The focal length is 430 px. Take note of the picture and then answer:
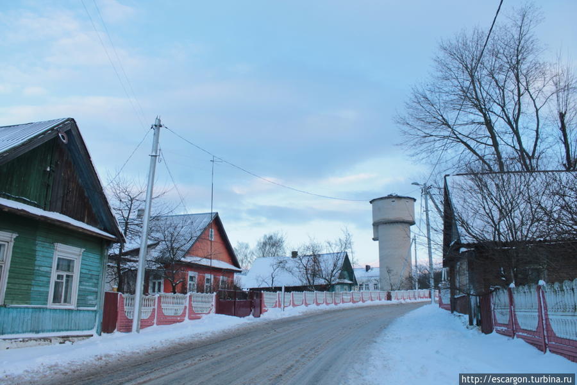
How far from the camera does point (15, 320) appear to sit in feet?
36.3

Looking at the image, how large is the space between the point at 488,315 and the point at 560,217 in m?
6.69

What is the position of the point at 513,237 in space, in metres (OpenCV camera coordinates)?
(6.13, 1.23, 11.73)

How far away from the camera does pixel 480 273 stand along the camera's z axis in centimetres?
1561

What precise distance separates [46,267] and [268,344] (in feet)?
22.5

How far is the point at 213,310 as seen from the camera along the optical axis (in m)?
21.9

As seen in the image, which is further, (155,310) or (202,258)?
(202,258)

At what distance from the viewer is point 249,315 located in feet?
80.7

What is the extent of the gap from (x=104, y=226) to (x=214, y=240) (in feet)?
63.5

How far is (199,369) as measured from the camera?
29.5 ft

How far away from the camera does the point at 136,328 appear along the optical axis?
1440 cm

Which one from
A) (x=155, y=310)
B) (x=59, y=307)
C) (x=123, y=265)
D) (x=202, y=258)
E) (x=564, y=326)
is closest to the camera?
(x=564, y=326)

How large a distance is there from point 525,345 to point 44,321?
493 inches

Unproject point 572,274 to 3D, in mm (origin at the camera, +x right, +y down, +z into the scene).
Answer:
(9967, 2888, 15078)

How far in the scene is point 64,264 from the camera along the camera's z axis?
13234mm

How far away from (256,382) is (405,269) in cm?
5509

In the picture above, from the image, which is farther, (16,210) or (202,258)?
(202,258)

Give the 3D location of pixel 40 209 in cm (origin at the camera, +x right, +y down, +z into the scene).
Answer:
(-698, 48, 1212)

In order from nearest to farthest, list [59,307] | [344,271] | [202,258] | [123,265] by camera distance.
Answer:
[59,307] → [123,265] → [202,258] → [344,271]

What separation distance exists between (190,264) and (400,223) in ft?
117

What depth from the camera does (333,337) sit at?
48.9 feet

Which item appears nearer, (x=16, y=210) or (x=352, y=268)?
(x=16, y=210)

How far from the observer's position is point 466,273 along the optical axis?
17.4m
